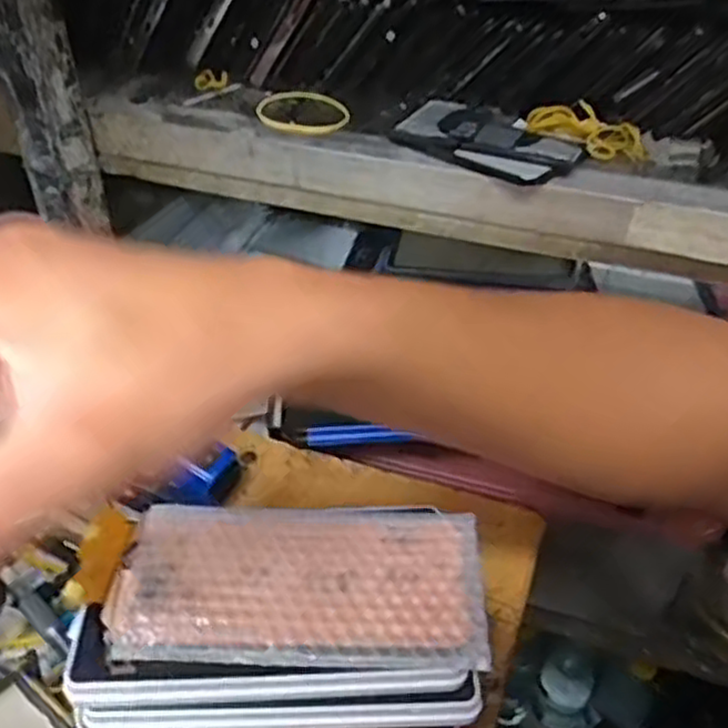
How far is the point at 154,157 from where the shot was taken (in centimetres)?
44.1

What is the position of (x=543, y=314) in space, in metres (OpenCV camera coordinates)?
(0.066, -0.018, 0.285)

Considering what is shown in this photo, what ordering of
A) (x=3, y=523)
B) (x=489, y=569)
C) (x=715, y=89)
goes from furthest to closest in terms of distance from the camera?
(x=489, y=569) > (x=715, y=89) > (x=3, y=523)

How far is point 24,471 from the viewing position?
0.548ft

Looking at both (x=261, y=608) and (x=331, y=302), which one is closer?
(x=331, y=302)

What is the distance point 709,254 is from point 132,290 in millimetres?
275

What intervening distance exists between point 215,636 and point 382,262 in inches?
16.97

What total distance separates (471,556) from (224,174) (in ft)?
0.800

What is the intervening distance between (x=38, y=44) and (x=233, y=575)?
0.283 metres

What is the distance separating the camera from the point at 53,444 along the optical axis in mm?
172

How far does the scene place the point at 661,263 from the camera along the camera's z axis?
37.5cm

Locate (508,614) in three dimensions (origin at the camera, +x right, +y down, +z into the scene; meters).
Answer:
(0.083, 0.143, 0.444)

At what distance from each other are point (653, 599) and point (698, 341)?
370mm

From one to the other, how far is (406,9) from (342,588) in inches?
11.64

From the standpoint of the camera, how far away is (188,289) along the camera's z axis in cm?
20.5

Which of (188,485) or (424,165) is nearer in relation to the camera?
(424,165)

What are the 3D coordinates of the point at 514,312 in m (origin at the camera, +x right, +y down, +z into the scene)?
(0.053, -0.018, 0.274)

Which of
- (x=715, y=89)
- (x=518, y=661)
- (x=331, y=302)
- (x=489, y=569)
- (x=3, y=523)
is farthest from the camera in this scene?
(x=518, y=661)

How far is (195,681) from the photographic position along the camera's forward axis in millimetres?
344

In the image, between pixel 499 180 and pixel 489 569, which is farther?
pixel 489 569

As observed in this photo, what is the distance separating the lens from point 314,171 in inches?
16.17

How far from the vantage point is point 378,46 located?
420 millimetres

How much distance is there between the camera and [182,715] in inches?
13.64
